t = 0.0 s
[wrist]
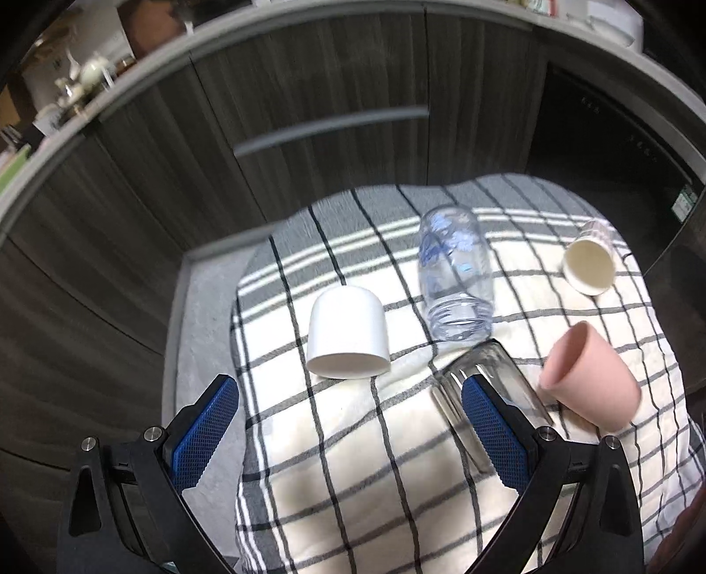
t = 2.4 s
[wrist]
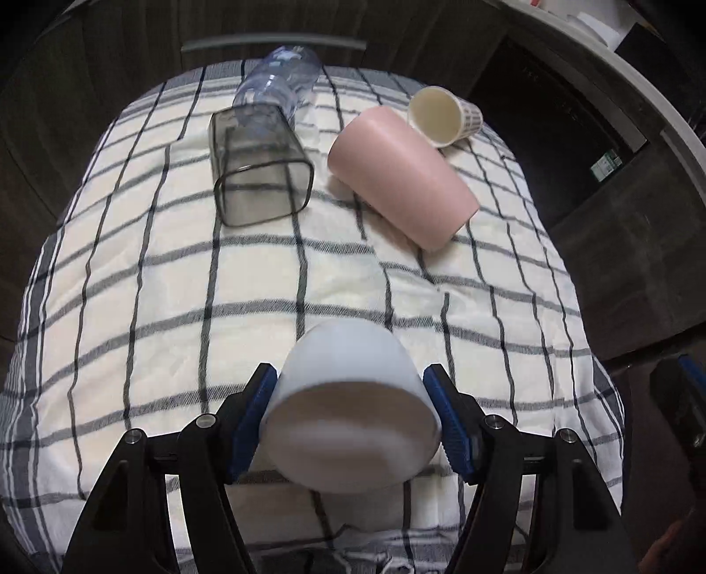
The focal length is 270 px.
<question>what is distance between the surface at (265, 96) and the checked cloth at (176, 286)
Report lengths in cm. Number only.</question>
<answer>17.5</answer>
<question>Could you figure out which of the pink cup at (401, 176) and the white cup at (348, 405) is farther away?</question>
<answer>pink cup</answer>
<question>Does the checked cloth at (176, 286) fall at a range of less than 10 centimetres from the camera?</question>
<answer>No.</answer>
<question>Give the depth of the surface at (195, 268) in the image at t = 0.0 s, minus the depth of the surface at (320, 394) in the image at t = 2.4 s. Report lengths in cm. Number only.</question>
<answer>94.8</answer>
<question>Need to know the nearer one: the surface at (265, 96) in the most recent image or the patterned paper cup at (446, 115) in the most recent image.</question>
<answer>surface at (265, 96) in the most recent image</answer>
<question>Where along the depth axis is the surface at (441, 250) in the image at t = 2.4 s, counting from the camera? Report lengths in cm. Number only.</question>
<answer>21.6</answer>
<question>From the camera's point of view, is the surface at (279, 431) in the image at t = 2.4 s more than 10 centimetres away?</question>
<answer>No.</answer>
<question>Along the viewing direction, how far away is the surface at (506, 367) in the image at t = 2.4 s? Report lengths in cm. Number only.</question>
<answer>19.0</answer>
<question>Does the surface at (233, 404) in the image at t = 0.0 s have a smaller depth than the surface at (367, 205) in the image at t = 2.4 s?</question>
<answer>Yes.</answer>
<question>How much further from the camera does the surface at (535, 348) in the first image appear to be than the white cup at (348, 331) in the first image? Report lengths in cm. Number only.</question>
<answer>3.1</answer>
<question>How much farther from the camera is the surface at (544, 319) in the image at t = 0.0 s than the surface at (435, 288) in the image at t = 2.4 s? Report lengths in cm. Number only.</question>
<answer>4.0</answer>
